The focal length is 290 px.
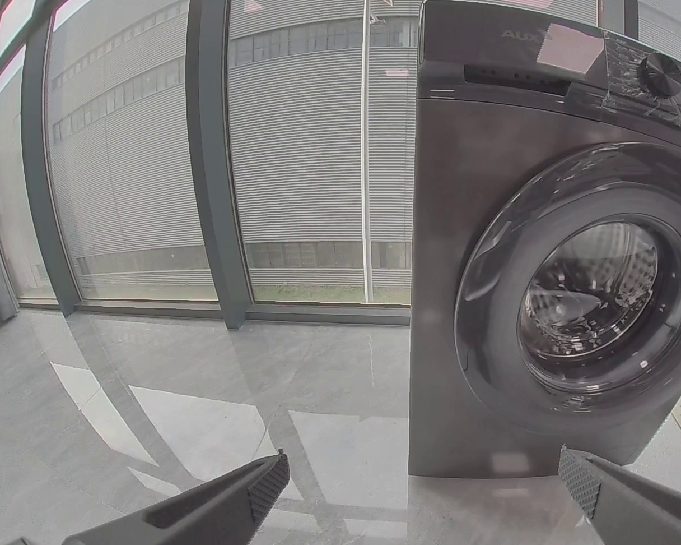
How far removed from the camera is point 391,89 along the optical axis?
0.934 m

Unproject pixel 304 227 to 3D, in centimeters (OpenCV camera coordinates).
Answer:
(-14.6, -18.0, 120.6)

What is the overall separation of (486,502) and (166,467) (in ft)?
2.652

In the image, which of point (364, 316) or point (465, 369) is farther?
point (364, 316)

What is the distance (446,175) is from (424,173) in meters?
0.025

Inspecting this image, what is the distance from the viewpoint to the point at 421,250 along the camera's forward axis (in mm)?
356

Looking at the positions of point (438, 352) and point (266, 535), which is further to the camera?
point (266, 535)

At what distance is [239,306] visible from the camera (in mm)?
1316

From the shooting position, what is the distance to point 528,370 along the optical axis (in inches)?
14.08

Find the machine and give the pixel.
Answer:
(574,250)

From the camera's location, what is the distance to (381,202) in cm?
108.9

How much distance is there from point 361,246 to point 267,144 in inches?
21.38

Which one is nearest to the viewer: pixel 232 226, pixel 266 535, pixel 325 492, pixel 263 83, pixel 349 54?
pixel 266 535

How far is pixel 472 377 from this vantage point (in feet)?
1.193

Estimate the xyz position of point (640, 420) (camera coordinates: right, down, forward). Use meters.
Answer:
(0.595, 0.293, 0.335)

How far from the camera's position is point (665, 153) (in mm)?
207

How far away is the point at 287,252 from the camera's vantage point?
126.6 cm

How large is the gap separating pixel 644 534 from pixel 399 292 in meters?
1.192
